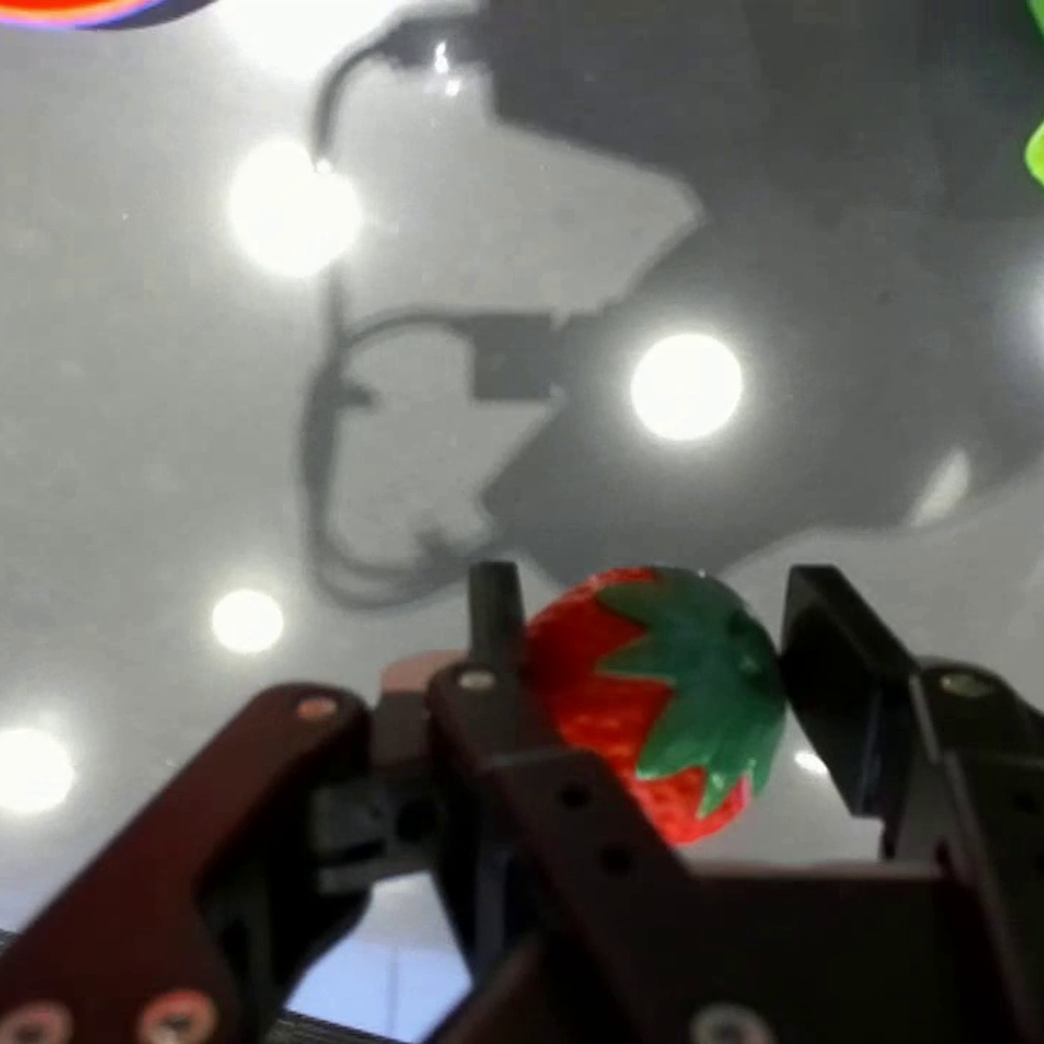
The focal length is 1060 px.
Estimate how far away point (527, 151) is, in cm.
34.7
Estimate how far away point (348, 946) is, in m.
0.509
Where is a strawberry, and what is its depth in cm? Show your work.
Pixel: (651, 657)
Edges: (571, 590), (766, 780)
Apparent size = √((766 - 571)² + (780 - 590)²) = 272 px
Real size ≈ 4.0 cm
Distance from the camera = focal length · real size / apparent size = 1060 · 4.0 / 272 = 15.6 cm
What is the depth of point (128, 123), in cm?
34.3
